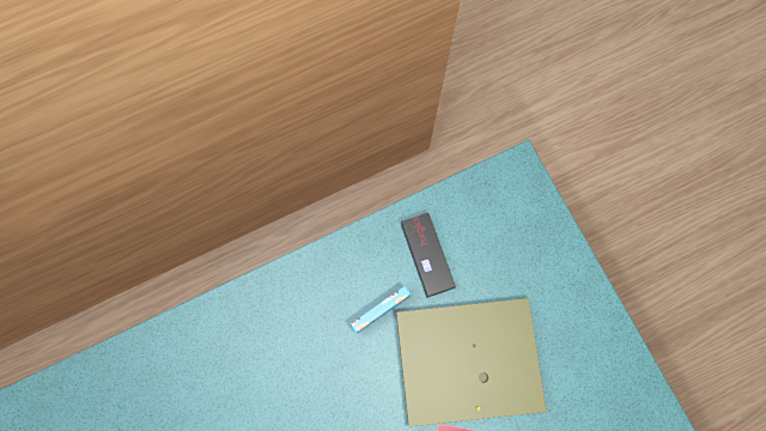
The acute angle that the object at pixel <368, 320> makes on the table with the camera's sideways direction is 35 deg.
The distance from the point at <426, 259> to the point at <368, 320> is 12 centimetres.
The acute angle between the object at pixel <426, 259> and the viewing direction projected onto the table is 17 deg.
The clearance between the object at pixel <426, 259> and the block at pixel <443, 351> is 2 centimetres.
